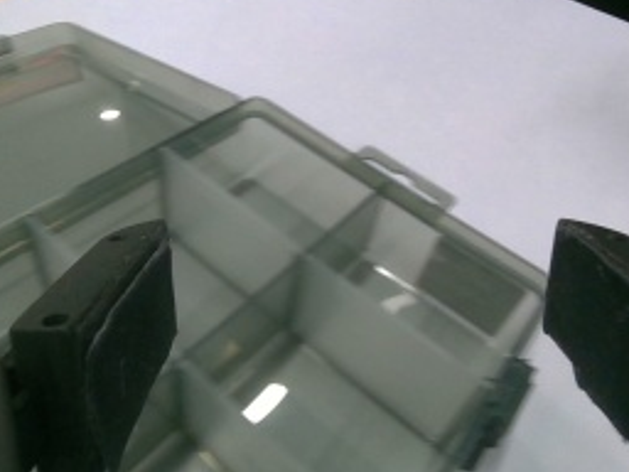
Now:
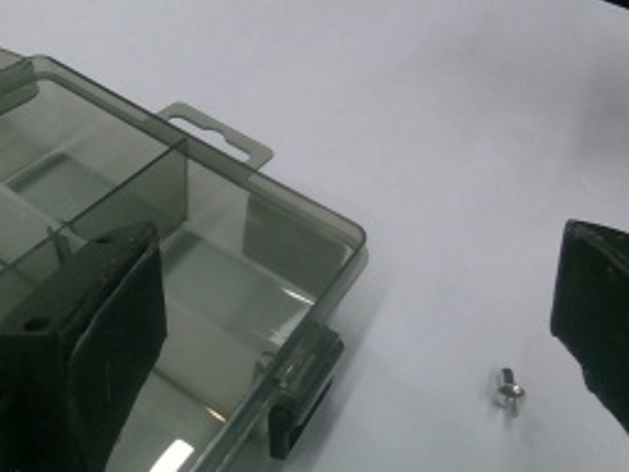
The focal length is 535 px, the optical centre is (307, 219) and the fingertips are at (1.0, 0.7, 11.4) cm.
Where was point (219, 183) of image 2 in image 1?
[412, 222]
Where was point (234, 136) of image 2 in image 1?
[420, 181]
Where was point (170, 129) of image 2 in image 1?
[371, 171]
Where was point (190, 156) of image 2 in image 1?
[388, 197]
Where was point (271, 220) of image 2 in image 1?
[456, 259]
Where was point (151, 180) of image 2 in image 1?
[361, 216]
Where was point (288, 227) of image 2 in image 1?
[472, 267]
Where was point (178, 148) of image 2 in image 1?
[379, 190]
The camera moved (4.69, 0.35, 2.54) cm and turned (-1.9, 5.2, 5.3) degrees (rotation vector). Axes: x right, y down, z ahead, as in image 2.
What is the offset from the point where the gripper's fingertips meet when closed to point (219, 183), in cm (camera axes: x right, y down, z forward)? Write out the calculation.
Same point in image 1: (412, 222)
Lens distortion: small
Corrected for the turn = (412, 222) rotated by (1.9, -5.2, -5.3) degrees = (361, 197)
Disparity in x = 361 - 219 = 142 px
Pixels from centre = 361 - 307 = 54 px
Depth = (focal length * move right - pixels from centre * move ahead) / disparity = (535 * 4.69 - 54 * 2.54) / 142 = (2509.15 - 137.16) / 142 = 2371.99 / 142 = 16.7 cm
Right of the camera = (x - centre x) * depth / focal length = (219 - 307) * 16.7 / 535 = -2.7 cm
Down from the camera = (y - centre y) * depth / focal length = (183 - 219) * 16.7 / 535 = -1.1 cm
Offset = (right, down, depth) - fingertips = (-2.7, -1.1, 16.7) - (1.0, 0.7, 11.4) = (-3.7, -1.8, 5.3) cm
Would closing now pinch that exact spot? no
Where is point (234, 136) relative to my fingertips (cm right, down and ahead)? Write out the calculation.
Same point in image 1: (420, 181)
Lens distortion: small
Corrected for the turn = (420, 181) rotated by (1.9, -5.2, -5.3) degrees = (366, 156)
Disparity in x = 366 - 234 = 132 px
Pixels from centre = 366 - 307 = 59 px
Depth = (focal length * move right - pixels from centre * move ahead) / disparity = (535 * 4.69 - 59 * 2.54) / 132 = (2509.15 - 149.86) / 132 = 2359.29 / 132 = 17.9 cm
Right of the camera = (x - centre x) * depth / focal length = (234 - 307) * 17.9 / 535 = -2.4 cm
Down from the camera = (y - centre y) * depth / focal length = (136 - 219) * 17.9 / 535 = -2.8 cm
Offset = (right, down, depth) - fingertips = (-2.4, -2.8, 17.9) - (1.0, 0.7, 11.4) = (-3.4, -3.5, 6.5) cm
Would closing now pinch that exact spot? no
